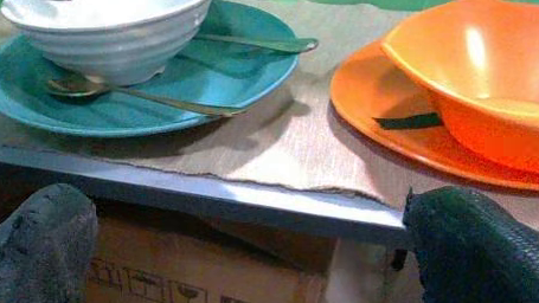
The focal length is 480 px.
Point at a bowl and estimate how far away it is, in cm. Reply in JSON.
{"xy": [149, 0], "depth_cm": 41.3}
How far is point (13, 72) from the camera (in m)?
0.372
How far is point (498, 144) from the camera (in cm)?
25.1
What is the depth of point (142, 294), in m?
0.583
